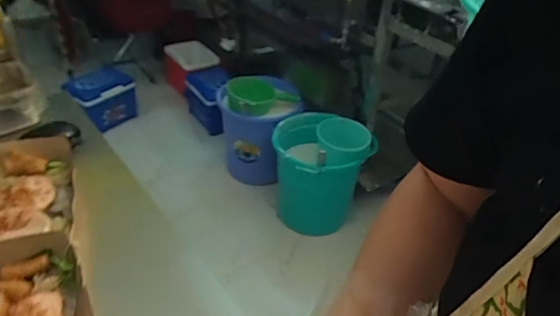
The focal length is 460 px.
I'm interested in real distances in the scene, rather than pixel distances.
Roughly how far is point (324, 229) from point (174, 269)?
22.75 inches

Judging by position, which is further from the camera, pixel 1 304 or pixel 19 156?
pixel 19 156

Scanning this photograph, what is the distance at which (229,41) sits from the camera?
2507 millimetres

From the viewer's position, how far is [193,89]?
2.212 metres

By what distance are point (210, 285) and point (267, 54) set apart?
4.925ft

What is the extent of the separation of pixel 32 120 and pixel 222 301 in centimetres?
88.5

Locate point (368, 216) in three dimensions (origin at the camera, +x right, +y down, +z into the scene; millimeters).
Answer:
(335, 222, 1749)

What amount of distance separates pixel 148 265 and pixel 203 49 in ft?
4.446

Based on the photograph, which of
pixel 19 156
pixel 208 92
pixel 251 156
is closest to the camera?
pixel 19 156

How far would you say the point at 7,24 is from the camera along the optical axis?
835 millimetres

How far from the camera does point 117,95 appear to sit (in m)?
2.147

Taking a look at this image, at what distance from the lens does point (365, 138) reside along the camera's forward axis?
1566 millimetres

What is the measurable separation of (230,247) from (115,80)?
103.0cm

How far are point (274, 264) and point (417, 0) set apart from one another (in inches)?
38.73

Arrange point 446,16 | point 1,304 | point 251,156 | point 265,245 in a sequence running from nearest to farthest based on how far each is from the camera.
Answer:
point 1,304
point 446,16
point 265,245
point 251,156

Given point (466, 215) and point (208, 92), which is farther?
point (208, 92)

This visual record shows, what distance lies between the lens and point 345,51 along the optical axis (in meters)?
1.760

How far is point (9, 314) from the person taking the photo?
19.12 inches

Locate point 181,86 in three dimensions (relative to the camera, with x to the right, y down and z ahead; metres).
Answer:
(-0.524, -0.380, 2.459)

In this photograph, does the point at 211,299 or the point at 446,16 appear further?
the point at 211,299

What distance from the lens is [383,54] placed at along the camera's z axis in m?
1.657

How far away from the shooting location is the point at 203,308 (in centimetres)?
146.0

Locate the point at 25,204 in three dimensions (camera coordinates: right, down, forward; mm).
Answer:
(-338, 61, 612)
